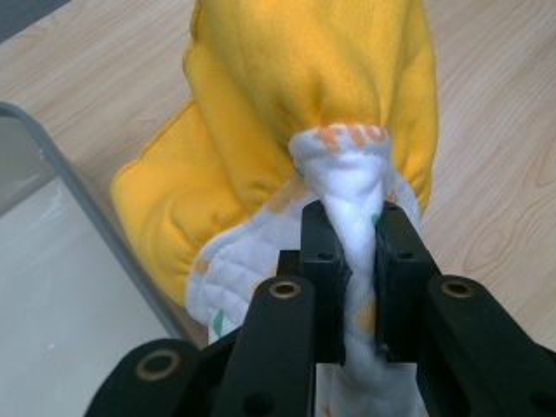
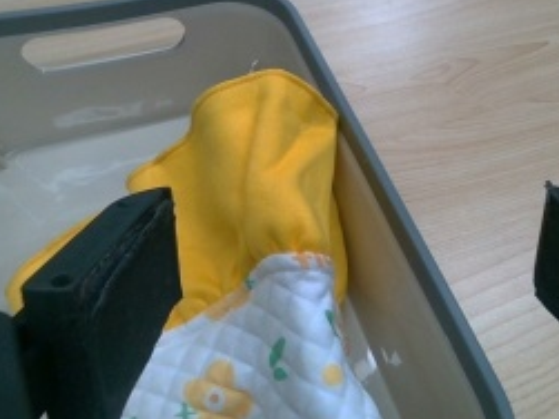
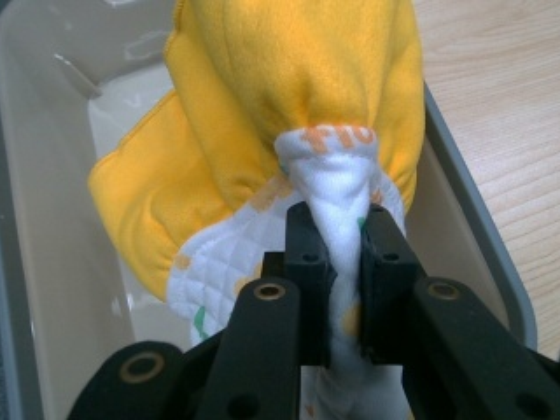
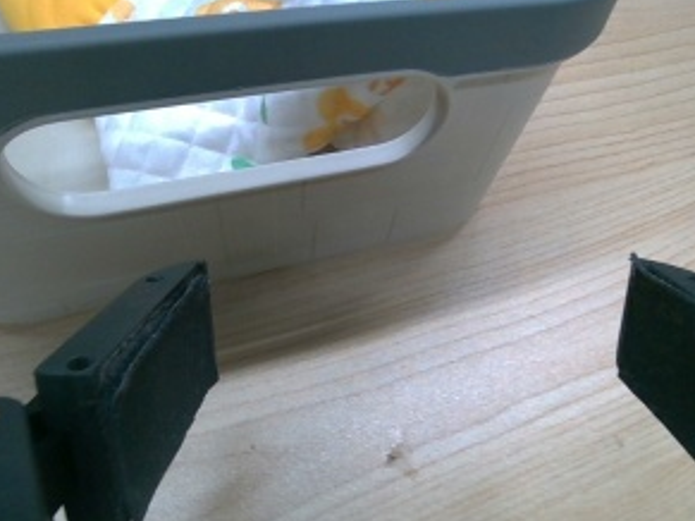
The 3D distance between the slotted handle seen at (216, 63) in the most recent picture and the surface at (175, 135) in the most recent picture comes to eight centimetres.
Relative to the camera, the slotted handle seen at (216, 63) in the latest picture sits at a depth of eight centimetres.
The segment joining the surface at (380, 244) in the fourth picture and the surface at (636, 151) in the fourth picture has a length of twelve centimetres.
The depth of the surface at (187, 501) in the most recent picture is thirteen centimetres.
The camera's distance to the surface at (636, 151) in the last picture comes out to twenty-one centimetres.
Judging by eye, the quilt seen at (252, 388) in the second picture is eighteen centimetres from the camera.
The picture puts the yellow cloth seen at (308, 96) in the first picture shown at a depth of nine centimetres.
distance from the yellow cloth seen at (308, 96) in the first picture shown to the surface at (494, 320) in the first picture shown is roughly six centimetres
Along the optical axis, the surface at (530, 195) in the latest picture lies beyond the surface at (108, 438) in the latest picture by thirteen centimetres.
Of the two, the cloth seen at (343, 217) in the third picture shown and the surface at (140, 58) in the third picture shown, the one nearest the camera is the cloth seen at (343, 217) in the third picture shown.
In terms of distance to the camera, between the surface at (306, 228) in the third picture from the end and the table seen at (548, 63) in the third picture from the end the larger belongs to the table seen at (548, 63) in the third picture from the end.
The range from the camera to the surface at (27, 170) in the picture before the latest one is nineteen centimetres.
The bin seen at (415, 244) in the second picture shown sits eighteen centimetres from the camera.
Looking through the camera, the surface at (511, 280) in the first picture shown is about twenty-seven centimetres away.
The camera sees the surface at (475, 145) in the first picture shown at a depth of thirty-one centimetres.
